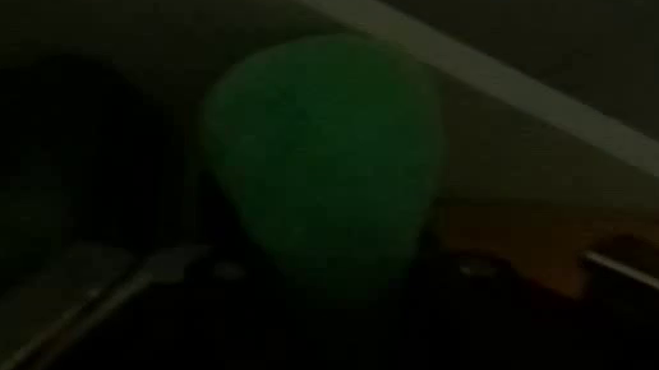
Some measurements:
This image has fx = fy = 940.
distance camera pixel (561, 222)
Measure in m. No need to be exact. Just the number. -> 0.20
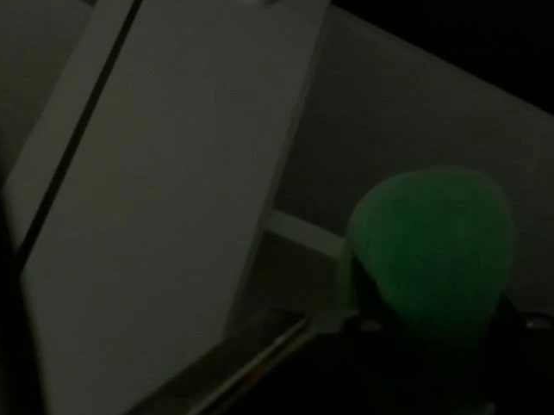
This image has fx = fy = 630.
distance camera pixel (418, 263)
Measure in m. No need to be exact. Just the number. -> 0.13
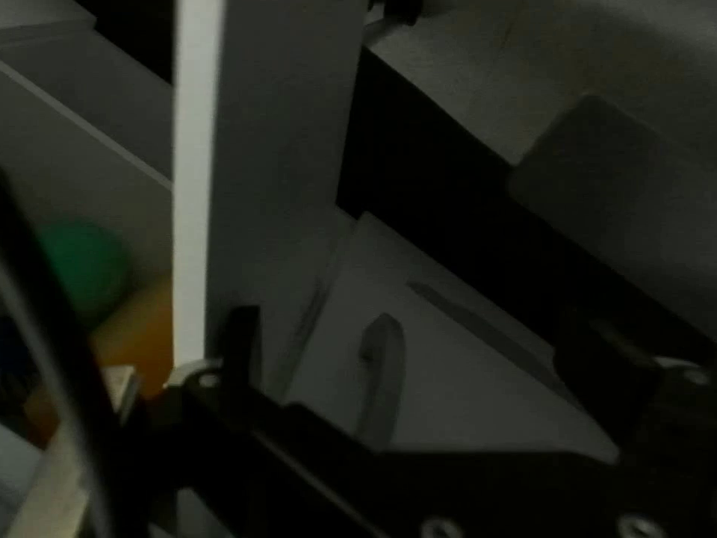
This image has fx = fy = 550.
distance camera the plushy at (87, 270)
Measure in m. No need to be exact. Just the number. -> 0.31
